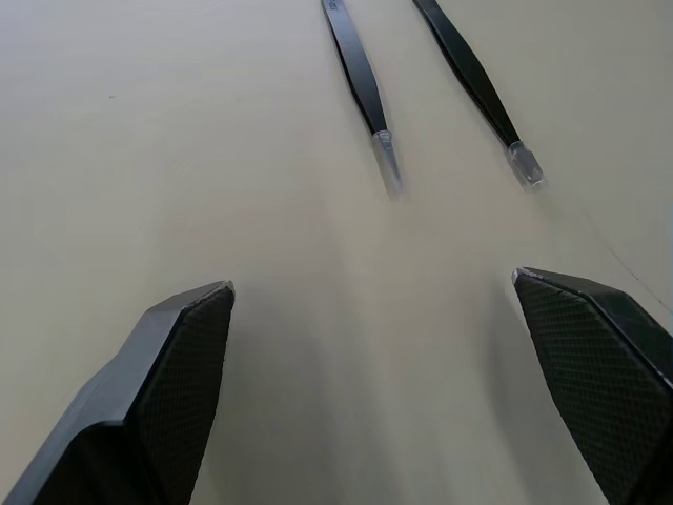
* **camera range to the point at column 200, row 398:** 7.8 cm
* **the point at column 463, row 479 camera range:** 9.1 cm
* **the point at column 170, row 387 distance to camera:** 6.5 cm
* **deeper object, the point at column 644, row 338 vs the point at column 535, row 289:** the point at column 535, row 289
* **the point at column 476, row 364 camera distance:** 10.3 cm
